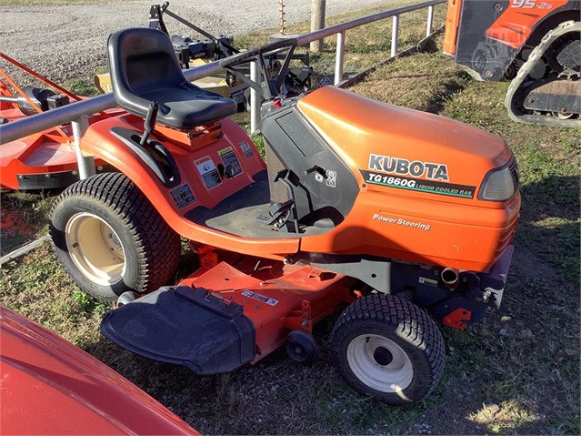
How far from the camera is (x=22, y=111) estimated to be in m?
4.75

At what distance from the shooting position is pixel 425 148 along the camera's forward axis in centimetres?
243

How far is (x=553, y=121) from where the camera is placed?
568cm

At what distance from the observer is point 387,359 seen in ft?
8.48

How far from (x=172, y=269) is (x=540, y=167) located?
3.28 m

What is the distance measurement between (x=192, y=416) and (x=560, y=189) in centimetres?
337

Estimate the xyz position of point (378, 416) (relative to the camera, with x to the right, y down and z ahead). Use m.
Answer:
(0.37, 0.84, 2.50)

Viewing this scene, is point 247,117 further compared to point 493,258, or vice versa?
point 247,117

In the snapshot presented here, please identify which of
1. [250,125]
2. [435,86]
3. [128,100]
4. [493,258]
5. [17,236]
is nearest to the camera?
[493,258]

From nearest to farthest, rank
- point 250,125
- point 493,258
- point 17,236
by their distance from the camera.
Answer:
point 493,258 < point 17,236 < point 250,125

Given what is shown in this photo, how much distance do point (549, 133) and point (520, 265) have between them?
251 centimetres

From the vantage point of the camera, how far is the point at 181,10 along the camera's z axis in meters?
16.8

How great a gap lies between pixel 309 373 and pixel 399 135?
1.15 m

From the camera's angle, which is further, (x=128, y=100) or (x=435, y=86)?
(x=435, y=86)

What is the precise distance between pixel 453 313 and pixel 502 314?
25.2 inches

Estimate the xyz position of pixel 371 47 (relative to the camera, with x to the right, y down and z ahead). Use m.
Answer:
(1.37, -2.87, 9.95)

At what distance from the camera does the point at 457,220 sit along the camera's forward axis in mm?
2387

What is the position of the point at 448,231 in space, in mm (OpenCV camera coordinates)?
(648, 56, 2410)

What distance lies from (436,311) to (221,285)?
1037mm

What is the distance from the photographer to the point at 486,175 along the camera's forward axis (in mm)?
2361

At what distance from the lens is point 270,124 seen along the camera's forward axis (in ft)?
8.95

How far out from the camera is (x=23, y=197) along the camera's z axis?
4371 millimetres

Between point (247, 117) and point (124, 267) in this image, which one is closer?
point (124, 267)
